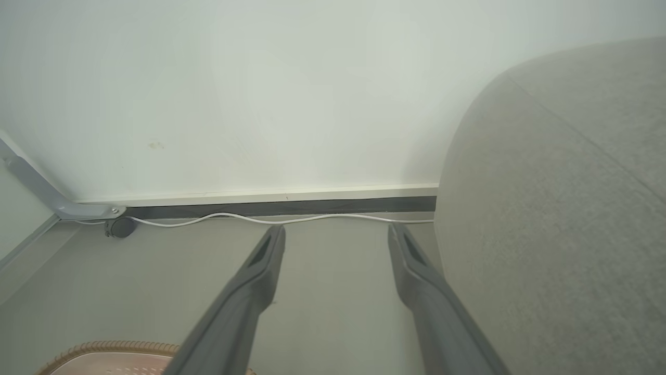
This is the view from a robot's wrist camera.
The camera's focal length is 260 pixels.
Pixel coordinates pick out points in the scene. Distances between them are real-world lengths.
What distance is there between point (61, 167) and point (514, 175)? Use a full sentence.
The actual distance between point (61, 167) and point (514, 175) is close to 97.0 cm.
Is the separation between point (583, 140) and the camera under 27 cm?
Yes.
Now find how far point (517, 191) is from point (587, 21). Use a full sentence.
Measured in 3D, the distance from point (587, 21) to point (517, 191) is 37.8 cm.
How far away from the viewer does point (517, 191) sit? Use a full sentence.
The camera sees point (517, 191) at a depth of 18.4 cm.
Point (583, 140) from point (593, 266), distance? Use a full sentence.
The distance separating point (583, 140) and point (593, 266) is roughly 8.0 cm.
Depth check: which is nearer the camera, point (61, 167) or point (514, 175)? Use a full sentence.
Point (61, 167) and point (514, 175) differ in depth, and the closer of them is point (514, 175).
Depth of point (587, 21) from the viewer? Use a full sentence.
Measured from the camera, point (587, 21) is 33.9 cm away.
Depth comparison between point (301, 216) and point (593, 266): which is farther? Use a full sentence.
Of the two, point (301, 216) and point (593, 266), the farther is point (301, 216).
